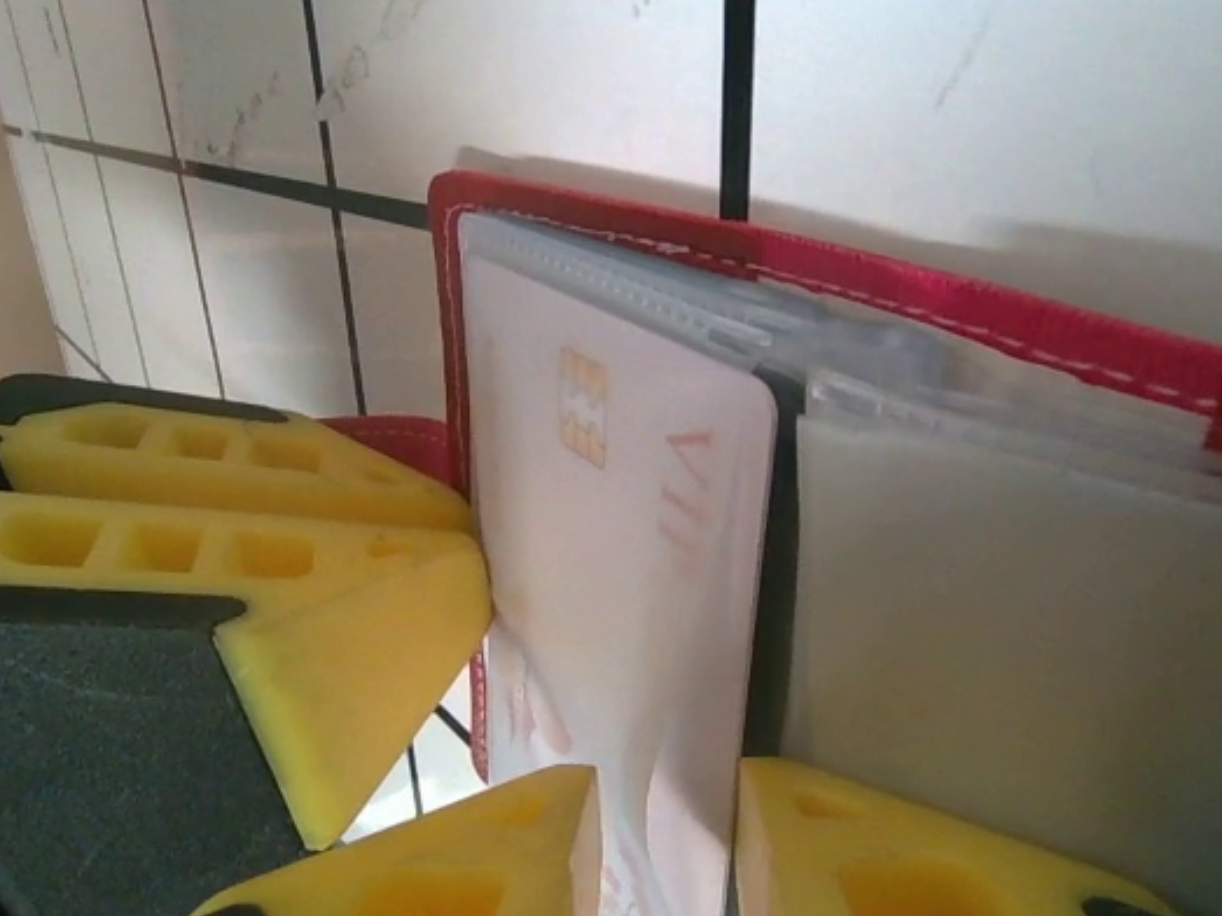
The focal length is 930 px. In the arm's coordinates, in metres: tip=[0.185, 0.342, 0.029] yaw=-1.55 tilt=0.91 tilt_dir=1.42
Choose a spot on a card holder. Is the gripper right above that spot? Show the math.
Card holder: at (1022, 314)
Going straight down, the gripper lands at: (704, 787)
Gap right in the image ~ 0.024 m
Gap up in the image ~ 0.052 m
Image right, in the arm's axes = (cos(yaw), sin(yaw)) = (cos(-1.55), sin(-1.55)) = (0.021, -1.000)
Image up, in the arm's axes = (-sin(yaw), cos(yaw)) = (1.000, 0.021)
Move = gap right * image right + gap up * image up = 0.024 * (0.021, -1.000) + 0.052 * (1.000, 0.021) = (0.053, -0.023) m
Target = tip + move = (0.185, 0.342) + (0.053, -0.023) = (0.238, 0.319) m
Distance to move = sqrt(0.053**2 + (-0.023)**2) = 0.058 m
Lined up (within 0.02 m)? 0.058 >= 0.02, so no
